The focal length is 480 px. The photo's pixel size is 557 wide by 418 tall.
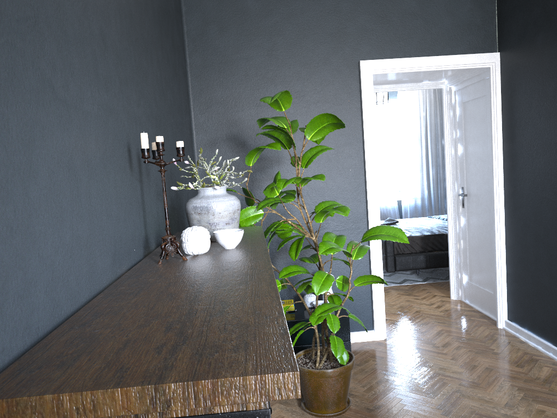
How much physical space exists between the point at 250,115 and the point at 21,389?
333 centimetres

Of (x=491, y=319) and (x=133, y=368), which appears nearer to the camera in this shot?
(x=133, y=368)

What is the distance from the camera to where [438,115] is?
27.8 ft

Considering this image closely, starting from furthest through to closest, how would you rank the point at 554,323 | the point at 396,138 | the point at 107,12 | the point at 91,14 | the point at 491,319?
the point at 396,138 → the point at 491,319 → the point at 554,323 → the point at 107,12 → the point at 91,14

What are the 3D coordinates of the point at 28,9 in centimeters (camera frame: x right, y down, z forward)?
(-51, -42, 98)

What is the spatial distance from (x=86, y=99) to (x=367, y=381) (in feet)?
8.77

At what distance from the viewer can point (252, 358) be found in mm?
725

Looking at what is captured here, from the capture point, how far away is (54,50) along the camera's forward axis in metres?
1.10

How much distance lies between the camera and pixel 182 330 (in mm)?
883

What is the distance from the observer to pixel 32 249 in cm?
92

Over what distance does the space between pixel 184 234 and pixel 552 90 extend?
282 centimetres

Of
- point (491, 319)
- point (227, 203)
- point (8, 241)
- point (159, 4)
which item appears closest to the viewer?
point (8, 241)

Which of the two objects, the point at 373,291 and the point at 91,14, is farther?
the point at 373,291

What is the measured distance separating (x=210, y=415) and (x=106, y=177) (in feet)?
3.05

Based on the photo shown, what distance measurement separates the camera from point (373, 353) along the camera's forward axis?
3.74 m

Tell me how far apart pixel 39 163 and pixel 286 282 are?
2.40 m

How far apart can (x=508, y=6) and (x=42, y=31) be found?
12.1 ft

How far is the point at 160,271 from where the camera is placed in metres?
1.47

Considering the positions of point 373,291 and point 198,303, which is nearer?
point 198,303

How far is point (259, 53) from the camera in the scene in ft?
12.4

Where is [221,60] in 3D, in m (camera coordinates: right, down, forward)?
(-0.45, -1.22, 3.78)

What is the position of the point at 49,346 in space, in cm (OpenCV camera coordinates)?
(-40, 23, 85)

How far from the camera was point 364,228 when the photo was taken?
13.0ft
